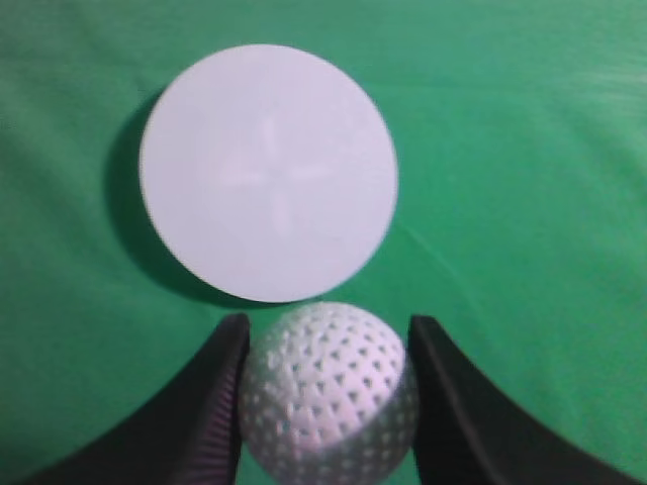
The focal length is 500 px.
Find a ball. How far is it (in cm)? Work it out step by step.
Pixel: (329, 398)
Endpoints: (240, 393), (417, 393)
Span in the image = 417 - 240 = 177 px
Real span ≈ 3.5 cm
Distance = focal length · real span / span in the image = 500 · 3.5 / 177 = 9.9 cm
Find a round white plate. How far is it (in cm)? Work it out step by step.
Pixel: (268, 166)
Endpoints: (175, 80), (362, 266)
Span in the image = √((362 - 175)² + (266 - 80)²) = 264 px
Real span ≈ 12.5 cm
Distance = focal length · real span / span in the image = 500 · 12.5 / 264 = 23.7 cm
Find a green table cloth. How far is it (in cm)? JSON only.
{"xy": [511, 101], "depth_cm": 25.5}
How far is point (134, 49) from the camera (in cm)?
24.8
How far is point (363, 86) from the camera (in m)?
0.25
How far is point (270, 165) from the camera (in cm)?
24.2
